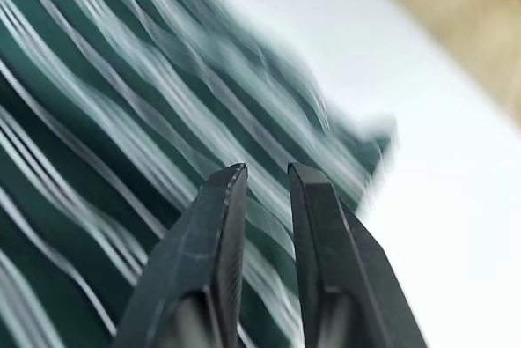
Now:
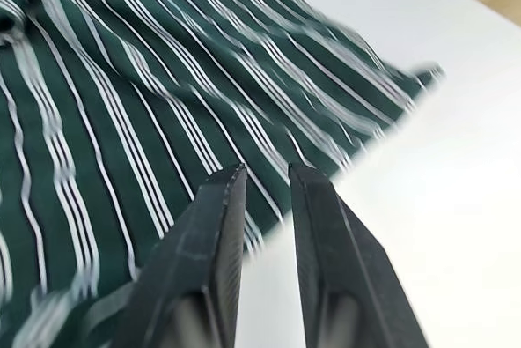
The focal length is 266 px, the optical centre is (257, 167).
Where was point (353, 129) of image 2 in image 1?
hidden
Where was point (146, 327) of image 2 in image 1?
on the gripper
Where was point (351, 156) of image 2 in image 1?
hidden
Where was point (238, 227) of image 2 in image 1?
on the gripper
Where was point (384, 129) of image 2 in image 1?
hidden
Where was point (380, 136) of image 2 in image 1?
hidden
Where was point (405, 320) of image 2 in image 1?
on the gripper
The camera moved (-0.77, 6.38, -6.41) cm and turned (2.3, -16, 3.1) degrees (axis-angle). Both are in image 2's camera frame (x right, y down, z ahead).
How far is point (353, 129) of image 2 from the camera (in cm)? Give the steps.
Match in image 1: hidden, so can't triangulate
Estimated depth ≈ 19.8 cm
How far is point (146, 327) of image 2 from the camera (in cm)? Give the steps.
Match in image 1: it moves with the camera, so can't triangulate
Estimated depth ≈ 5.1 cm
